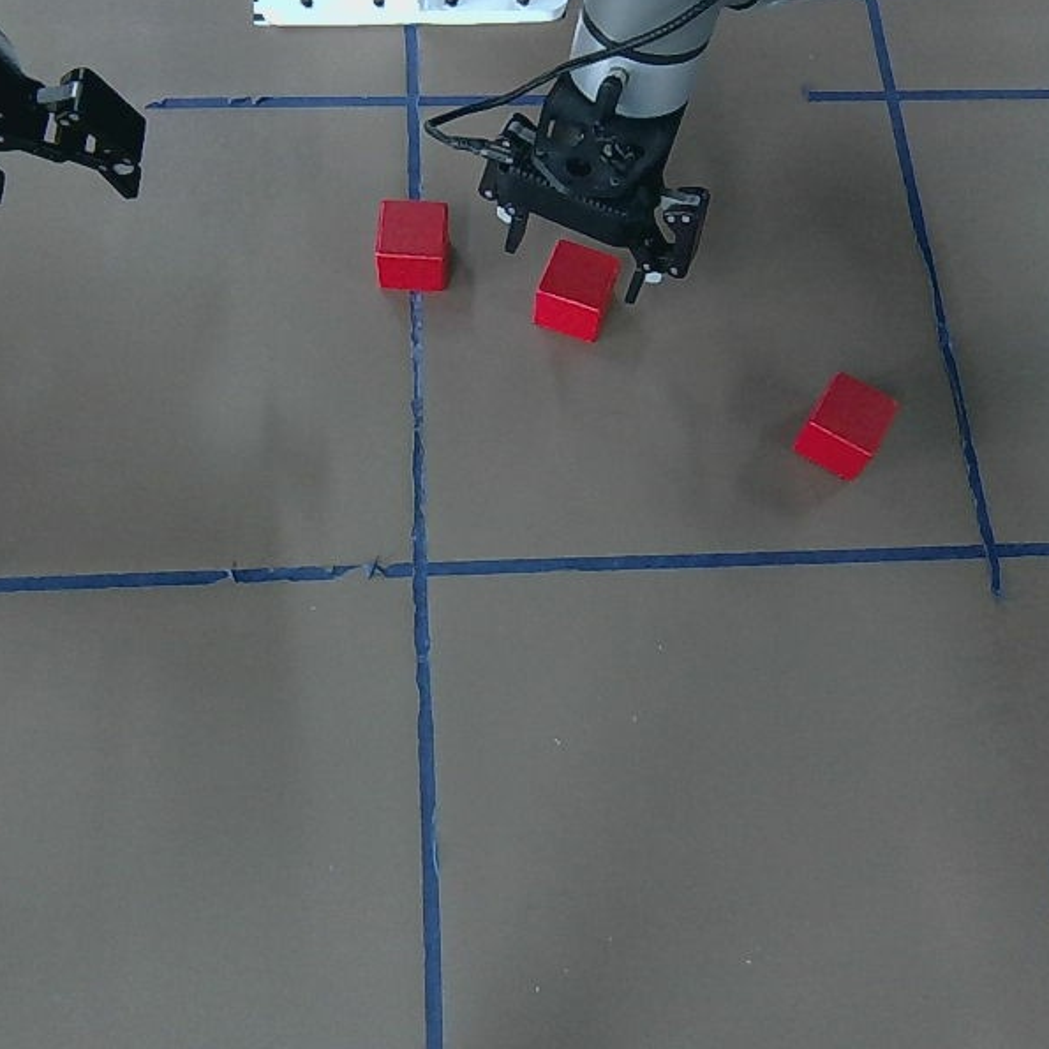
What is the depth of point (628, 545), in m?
0.848
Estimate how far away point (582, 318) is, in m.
0.885
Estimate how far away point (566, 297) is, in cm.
87.5
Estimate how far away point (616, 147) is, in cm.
68.4
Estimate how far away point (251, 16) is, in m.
1.021
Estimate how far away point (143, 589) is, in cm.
82.2
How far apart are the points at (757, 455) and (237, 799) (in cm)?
42.8
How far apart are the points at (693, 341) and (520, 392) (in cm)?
13.8
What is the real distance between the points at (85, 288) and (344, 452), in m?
0.240
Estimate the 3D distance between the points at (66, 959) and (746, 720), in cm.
44.7
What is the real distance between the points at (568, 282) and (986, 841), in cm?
46.2
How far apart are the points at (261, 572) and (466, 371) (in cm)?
20.7
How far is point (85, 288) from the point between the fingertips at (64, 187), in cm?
17.6
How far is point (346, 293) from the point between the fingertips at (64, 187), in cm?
23.3
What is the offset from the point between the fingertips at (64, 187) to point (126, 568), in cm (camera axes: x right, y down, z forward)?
1.5, 24.4, 7.4
